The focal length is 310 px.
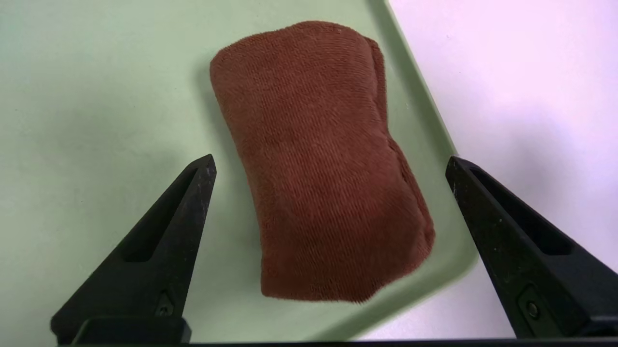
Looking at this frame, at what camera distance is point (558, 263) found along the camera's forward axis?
0.073m

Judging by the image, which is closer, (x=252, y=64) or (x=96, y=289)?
(x=96, y=289)

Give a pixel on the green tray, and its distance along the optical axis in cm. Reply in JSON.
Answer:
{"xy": [96, 96], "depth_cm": 17.1}

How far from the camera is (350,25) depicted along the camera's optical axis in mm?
198

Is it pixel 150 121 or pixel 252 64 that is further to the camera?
pixel 150 121

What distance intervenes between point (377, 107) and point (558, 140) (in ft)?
0.538

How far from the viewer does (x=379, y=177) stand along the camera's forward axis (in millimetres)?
128

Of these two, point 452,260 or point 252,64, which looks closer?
point 252,64

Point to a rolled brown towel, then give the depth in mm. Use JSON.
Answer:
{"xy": [309, 120], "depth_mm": 125}

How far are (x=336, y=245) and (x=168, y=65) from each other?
140 millimetres

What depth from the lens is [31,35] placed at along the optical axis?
0.552ft

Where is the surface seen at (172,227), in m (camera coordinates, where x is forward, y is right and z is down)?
(0.083, -0.037, 0.014)

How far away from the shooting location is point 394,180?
132 millimetres

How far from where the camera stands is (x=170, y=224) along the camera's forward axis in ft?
0.277

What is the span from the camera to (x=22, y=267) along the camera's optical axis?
0.159 m

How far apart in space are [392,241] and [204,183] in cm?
7.7

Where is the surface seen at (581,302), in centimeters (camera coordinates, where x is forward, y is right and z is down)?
(6.4, 5.7, 2.6)

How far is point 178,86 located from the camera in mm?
178

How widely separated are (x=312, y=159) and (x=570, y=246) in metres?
0.083
